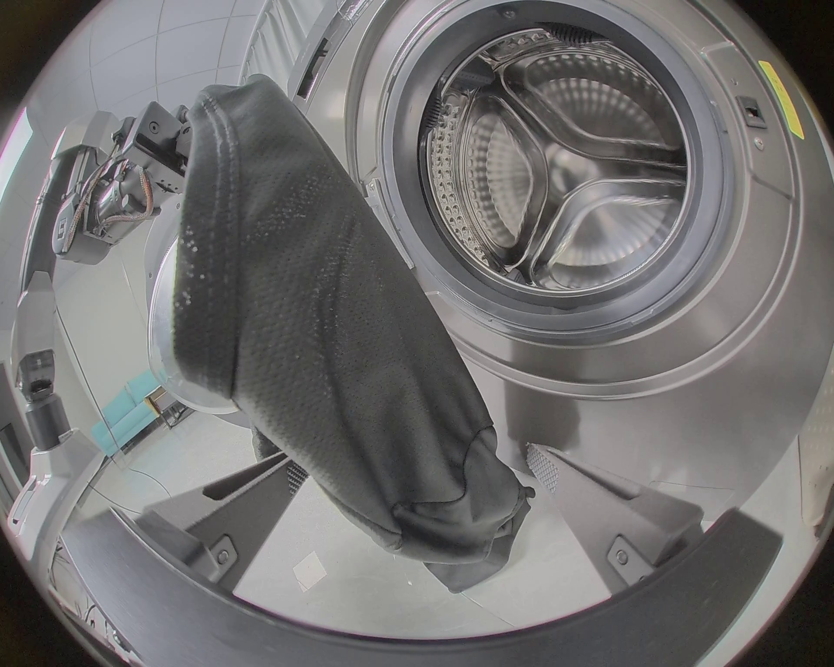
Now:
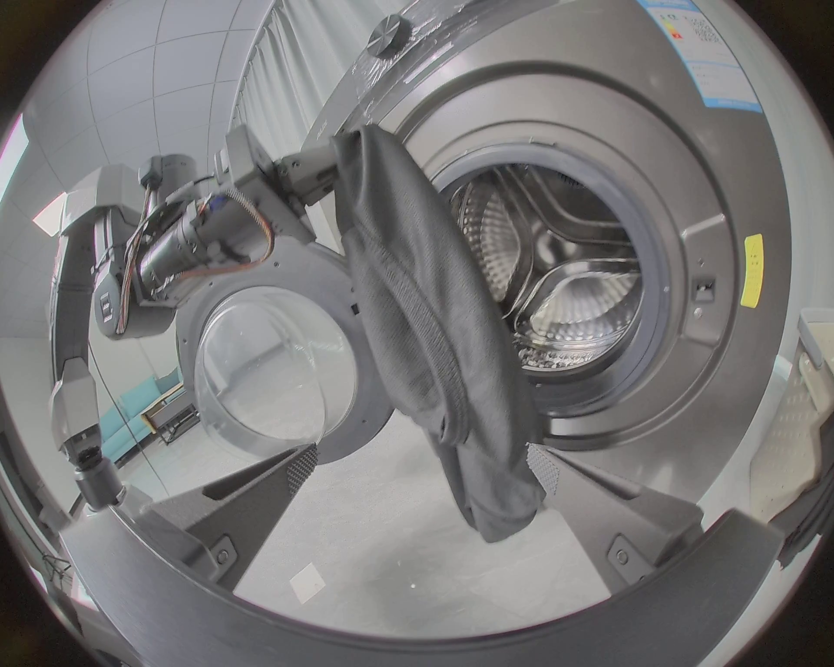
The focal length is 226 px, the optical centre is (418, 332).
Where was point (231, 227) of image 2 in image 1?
moved
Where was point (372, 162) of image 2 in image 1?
moved
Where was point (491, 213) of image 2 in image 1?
[495, 144]
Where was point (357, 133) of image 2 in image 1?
moved
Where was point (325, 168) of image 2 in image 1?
moved
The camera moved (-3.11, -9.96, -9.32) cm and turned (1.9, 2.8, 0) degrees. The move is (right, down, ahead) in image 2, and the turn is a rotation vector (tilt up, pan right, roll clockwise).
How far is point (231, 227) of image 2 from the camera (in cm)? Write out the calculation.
In image 1: it moved, so can't triangulate
Estimated depth ≈ 11.2 cm
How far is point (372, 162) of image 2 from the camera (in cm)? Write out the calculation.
In image 1: it moved, so can't triangulate
Estimated depth ≈ 11.2 cm
